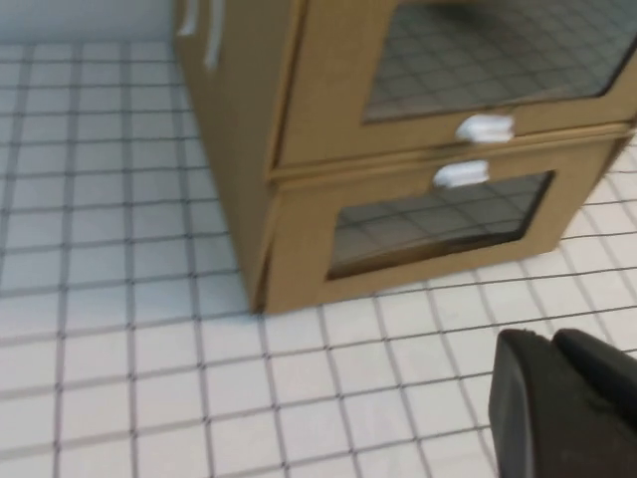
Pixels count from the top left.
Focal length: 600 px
In terms of distance to the camera, between pixel column 565, row 141 and pixel column 73, row 224 the larger belongs to pixel column 73, row 224.
In terms of distance to the camera, between pixel column 502, row 104 and pixel column 450, row 296 the larger belongs to pixel column 450, row 296.
In terms of distance to the camera, between pixel column 40, row 170 and pixel column 47, row 316 the larger belongs to pixel column 40, row 170.
Along the camera's viewing axis, pixel column 166, row 255 is 487 millimetres out.
Between pixel column 47, row 316 and pixel column 73, row 224, the distance is 85 millimetres.
